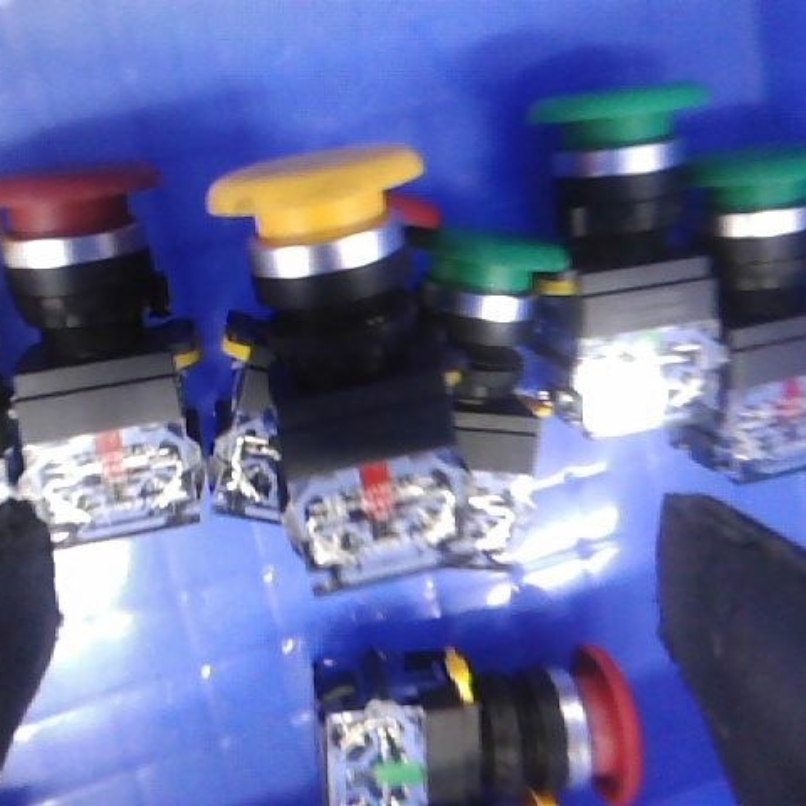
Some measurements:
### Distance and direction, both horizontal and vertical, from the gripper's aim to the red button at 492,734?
3.6 centimeters right and 8.5 centimeters down.

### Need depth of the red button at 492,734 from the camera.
20.7 centimeters.

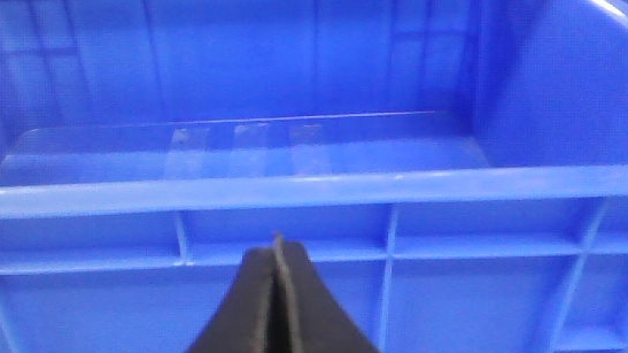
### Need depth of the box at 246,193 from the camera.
16.6 centimeters.

